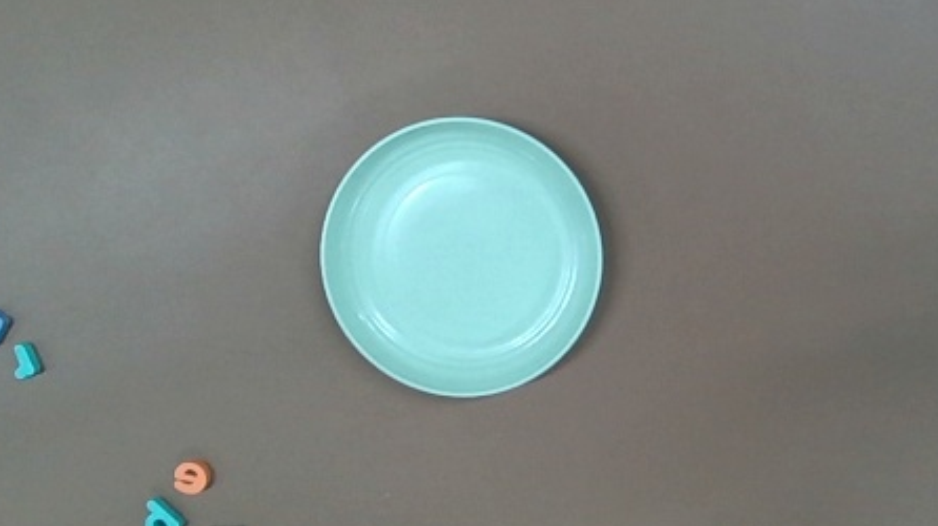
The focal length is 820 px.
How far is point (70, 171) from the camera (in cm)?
60.3
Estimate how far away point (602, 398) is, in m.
0.61
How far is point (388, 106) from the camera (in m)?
0.59
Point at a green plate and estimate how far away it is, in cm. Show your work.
Pixel: (463, 259)
Edge pixels: (320, 257), (602, 257)
Span in the image = 602 - 320 = 282 px
Real span ~ 20.0 cm
Depth = focal length * real span / span in the image = 820 * 20.0 / 282 = 58.2 cm
